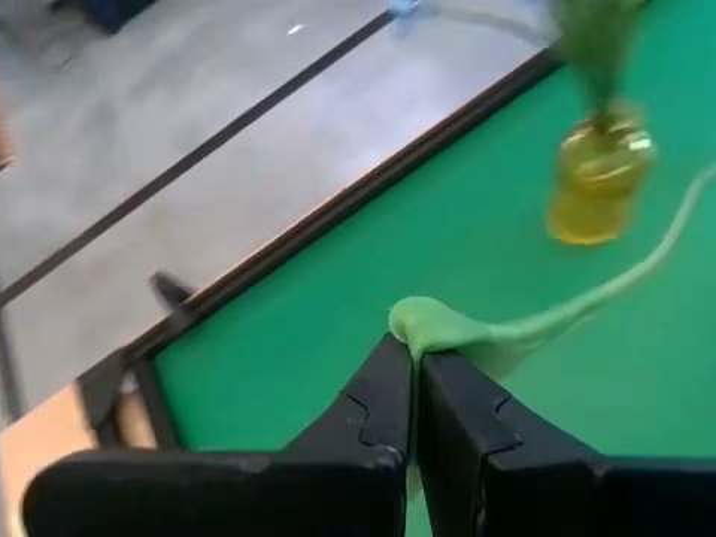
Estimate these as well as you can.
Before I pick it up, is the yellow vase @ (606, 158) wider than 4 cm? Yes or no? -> Yes.
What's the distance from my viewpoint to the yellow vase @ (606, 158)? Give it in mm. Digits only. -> 331
